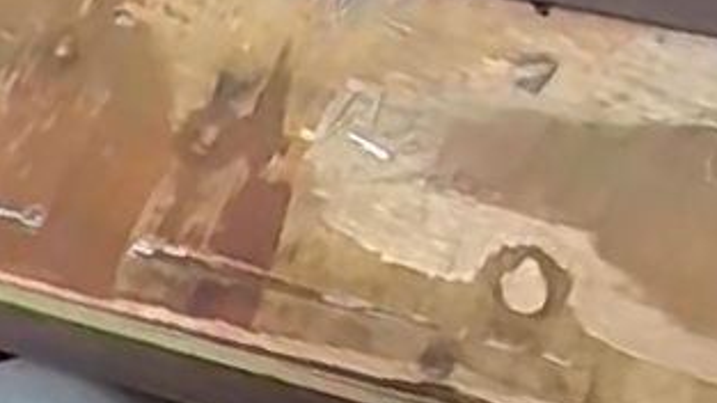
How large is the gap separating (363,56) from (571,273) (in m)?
0.102

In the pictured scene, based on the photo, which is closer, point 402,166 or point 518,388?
point 518,388

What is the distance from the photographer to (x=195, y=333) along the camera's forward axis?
38.3 cm

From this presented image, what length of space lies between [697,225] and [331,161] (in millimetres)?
112

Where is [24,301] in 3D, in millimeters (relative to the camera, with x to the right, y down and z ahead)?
(-97, 29, 390)

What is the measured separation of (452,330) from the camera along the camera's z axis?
0.384m

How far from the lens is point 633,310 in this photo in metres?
0.391

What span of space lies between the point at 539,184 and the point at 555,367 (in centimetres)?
6.4

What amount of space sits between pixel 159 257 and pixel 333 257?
51 mm

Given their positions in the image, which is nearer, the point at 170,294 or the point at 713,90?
the point at 170,294

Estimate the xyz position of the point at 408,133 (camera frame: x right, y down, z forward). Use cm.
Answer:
(1.6, -2.1, 42.4)

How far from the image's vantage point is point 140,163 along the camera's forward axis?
41.2 cm

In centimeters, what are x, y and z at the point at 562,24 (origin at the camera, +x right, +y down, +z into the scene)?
(6.8, -5.9, 44.9)

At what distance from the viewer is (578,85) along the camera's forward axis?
0.435 m

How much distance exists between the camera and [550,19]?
17.66 inches

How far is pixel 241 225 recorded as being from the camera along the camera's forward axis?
40.3 centimetres

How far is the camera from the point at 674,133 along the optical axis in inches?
16.76

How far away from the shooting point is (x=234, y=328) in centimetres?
38.3

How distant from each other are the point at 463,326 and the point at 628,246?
58 millimetres

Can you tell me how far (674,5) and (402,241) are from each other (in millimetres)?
128
